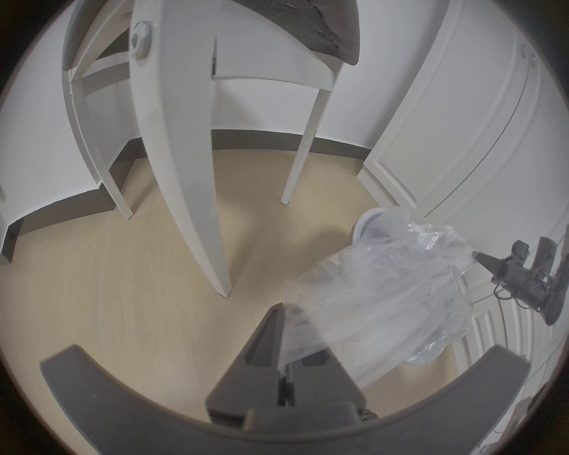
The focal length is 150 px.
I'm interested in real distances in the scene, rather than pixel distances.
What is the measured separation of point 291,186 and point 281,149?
0.391 metres

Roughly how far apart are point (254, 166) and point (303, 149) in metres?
0.297

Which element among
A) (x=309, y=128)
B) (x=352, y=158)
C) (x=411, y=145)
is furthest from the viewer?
(x=352, y=158)

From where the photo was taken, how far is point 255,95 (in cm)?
47.4

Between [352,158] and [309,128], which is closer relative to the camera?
[309,128]

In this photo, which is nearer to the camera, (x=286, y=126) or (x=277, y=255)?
(x=277, y=255)

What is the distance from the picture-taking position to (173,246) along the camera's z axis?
1.090ft

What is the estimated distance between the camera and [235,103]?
47.4 cm

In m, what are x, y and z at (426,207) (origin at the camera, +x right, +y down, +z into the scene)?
(0.560, -0.080, 0.471)

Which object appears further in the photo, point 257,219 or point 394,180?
point 394,180

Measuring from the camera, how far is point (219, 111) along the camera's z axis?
47.9 cm

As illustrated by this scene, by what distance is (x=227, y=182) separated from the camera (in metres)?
0.504

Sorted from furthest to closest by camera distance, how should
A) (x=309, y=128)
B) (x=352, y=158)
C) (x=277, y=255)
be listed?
1. (x=352, y=158)
2. (x=277, y=255)
3. (x=309, y=128)

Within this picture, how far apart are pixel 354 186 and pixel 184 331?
0.844 meters

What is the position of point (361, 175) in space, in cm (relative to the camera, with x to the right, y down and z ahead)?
(41.6, -28.3, 75.6)

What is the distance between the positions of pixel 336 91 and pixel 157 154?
0.816 m

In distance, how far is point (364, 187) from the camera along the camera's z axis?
74.7 cm

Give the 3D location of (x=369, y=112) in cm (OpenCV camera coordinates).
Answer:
(47.3, -64.6, 66.3)

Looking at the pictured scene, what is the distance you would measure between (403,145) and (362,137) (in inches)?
14.90

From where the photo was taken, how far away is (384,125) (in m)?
0.763

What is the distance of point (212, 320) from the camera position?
0.270m

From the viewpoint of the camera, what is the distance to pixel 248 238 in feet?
1.325

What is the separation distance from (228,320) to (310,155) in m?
0.813
